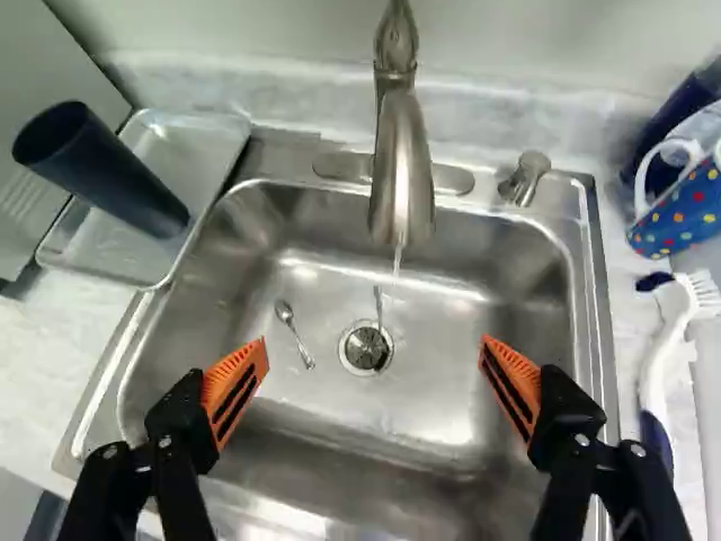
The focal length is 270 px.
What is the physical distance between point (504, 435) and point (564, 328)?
20.5 cm

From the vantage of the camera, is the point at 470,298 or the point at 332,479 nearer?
the point at 332,479

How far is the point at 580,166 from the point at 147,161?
73.7 centimetres

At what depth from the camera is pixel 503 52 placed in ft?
1.133

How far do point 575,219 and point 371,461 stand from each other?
19.04 inches

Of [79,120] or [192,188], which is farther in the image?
[192,188]

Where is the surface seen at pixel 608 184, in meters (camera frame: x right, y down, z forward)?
(0.368, -0.151, 0.408)

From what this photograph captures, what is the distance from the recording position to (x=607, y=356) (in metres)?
0.317

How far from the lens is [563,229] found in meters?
0.386

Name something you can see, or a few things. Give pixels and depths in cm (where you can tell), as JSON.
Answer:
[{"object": "sink", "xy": [530, 272], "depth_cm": 43.9}, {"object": "pale bench", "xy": [56, 327]}, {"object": "faucet", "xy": [400, 169], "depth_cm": 18.8}, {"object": "tray", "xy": [208, 158], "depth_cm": 46.2}, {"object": "white-and-blue brush", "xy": [664, 351], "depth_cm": 30.4}, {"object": "drain", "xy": [366, 348], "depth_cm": 55.0}]

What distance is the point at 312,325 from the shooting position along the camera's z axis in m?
0.569

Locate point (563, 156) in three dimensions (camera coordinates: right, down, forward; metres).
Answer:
(0.308, -0.200, 0.423)

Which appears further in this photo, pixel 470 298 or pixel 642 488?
pixel 470 298

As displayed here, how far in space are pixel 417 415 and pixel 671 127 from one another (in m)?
0.535

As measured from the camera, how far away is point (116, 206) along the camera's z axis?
32.6cm

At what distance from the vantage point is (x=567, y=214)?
395 mm

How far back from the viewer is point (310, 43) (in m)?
0.384

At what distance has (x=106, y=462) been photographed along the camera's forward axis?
0.095 m
